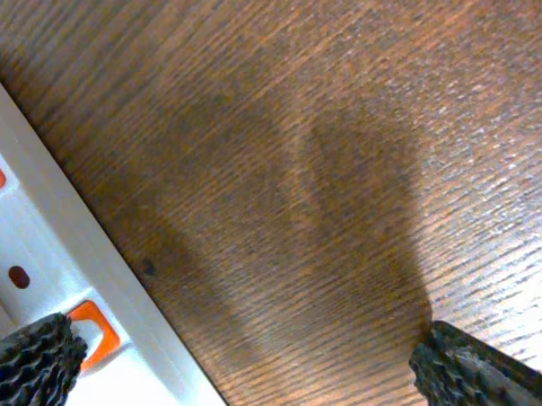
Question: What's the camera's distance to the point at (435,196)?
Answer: Around 0.095 meters.

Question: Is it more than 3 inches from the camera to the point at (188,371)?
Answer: Yes.

